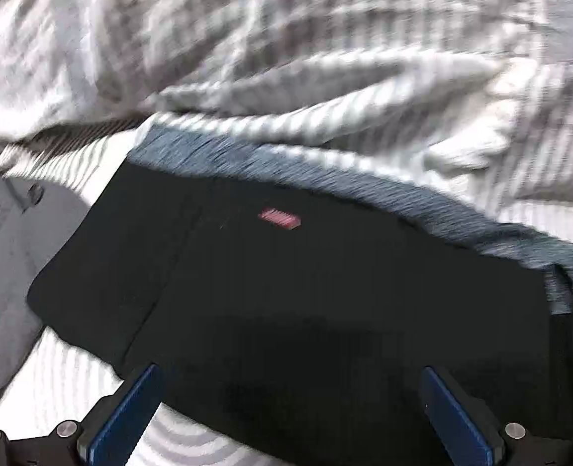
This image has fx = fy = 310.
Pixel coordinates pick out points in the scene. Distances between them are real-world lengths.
how far is it the point at column 267, row 465 to the point at column 530, row 269
23.3 centimetres.

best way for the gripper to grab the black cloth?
pinch a fold or edge

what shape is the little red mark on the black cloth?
It's a small, roughly rectangular strip.

If you stretched a string from the point at column 174, row 39 straight to the crumpled grey-and-white striped cover seen at column 286, row 45, how long would it be?
9.6 centimetres.

Camera distance of the point at column 450, row 207?
19.2 centimetres.

Compare the depth of the crumpled grey-and-white striped cover seen at column 286, row 45 and the point at column 267, row 465. Which is farther?
The crumpled grey-and-white striped cover seen at column 286, row 45.

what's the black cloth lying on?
It's lying on rumpled grey-and-white striped fabric.

